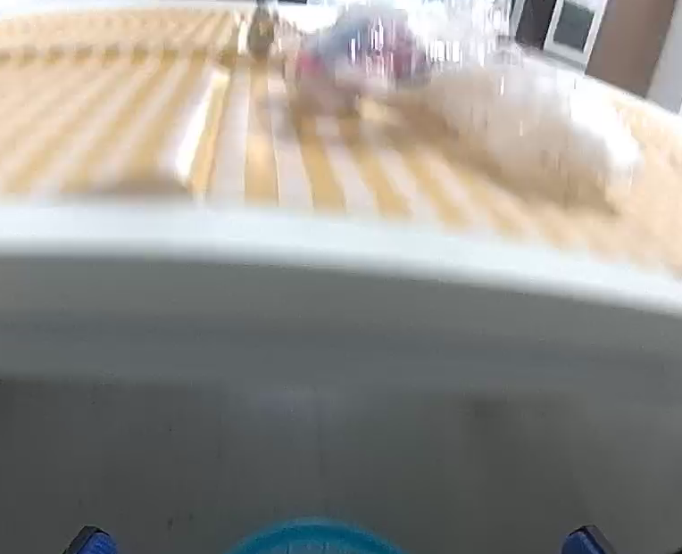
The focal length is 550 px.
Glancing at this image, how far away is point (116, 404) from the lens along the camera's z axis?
1.03 m

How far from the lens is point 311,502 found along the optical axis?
91.6 cm

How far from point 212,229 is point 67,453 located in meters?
0.95

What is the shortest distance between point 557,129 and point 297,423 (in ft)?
3.11

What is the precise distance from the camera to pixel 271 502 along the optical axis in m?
0.90

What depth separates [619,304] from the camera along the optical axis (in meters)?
0.16

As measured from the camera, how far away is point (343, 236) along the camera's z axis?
15.3cm

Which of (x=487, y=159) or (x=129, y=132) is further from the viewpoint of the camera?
(x=487, y=159)

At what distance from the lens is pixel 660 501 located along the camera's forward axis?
3.423 ft

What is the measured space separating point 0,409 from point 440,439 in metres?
0.94

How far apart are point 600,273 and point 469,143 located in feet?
0.41

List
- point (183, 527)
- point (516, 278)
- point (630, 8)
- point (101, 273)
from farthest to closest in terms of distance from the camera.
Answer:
point (630, 8)
point (183, 527)
point (516, 278)
point (101, 273)

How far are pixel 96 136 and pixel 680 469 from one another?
146.1cm

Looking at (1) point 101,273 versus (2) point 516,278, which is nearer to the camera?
(1) point 101,273

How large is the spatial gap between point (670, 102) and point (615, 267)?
2741 mm

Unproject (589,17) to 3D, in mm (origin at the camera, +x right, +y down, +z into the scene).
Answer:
(1208, -1356, 2325)

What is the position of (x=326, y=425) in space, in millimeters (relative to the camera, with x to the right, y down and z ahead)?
(-30, 303, 1089)

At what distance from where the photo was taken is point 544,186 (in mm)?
240

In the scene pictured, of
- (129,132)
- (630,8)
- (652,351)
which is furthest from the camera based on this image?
(630,8)

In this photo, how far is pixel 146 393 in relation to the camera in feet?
3.53

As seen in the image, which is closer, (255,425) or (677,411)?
(255,425)

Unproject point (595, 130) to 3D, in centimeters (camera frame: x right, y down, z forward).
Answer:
(11.4, -7.1, 22.5)

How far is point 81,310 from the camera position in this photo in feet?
0.44
